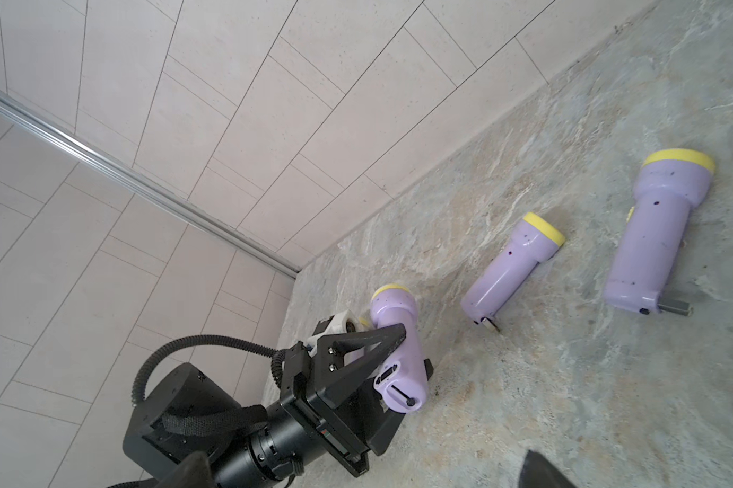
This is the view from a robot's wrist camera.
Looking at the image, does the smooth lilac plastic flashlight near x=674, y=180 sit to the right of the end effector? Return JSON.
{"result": true}

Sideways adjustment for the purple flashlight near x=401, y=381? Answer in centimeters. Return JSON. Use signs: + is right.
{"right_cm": 2.9}

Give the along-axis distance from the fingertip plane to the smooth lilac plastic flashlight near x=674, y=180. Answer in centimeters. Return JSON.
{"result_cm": 20.9}

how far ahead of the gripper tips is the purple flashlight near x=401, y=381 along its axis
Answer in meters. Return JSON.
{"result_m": 0.136}

